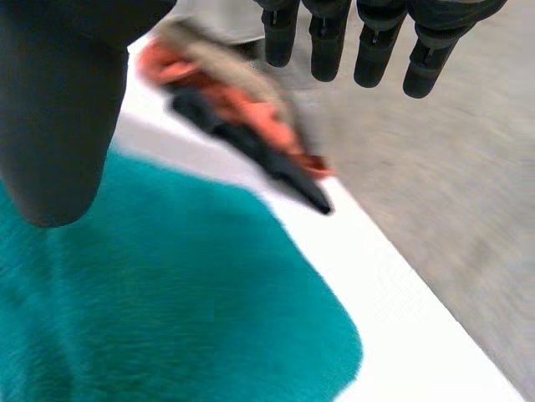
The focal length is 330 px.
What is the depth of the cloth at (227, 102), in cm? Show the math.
True size ≈ 30.2 cm
Edges: (141, 52), (320, 157)
Size in the image = √((320 - 141)² + (157 - 52)²) = 208 px
Distance = focal length · true size / size in the image = 330 · 30.2 / 208 = 47.9 cm
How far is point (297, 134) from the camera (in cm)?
50.9
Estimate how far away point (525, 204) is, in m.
0.512
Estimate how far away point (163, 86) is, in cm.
44.2
